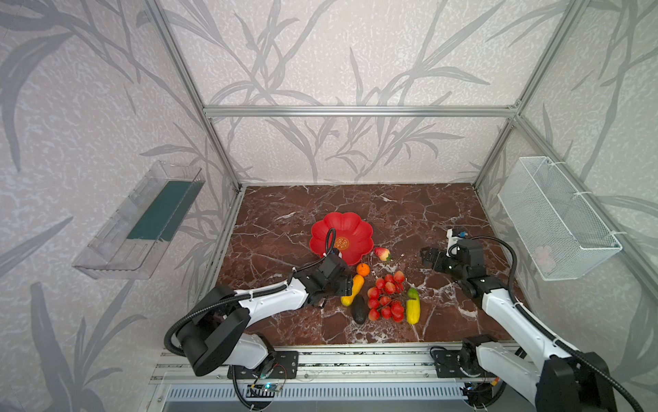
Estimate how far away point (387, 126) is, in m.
1.049
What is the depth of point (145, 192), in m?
0.714
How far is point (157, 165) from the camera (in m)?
0.768
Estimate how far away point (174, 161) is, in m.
0.843
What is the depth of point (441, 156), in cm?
116.8
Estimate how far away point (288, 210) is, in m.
1.144
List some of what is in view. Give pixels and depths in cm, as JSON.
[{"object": "red fake peach", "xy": [384, 254], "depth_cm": 94.9}]
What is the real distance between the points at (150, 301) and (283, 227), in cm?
49.7
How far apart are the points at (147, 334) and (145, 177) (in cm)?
44.9
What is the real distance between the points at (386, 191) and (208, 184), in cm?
78.5
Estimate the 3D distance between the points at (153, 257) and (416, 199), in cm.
99.8
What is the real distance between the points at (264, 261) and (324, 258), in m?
0.388
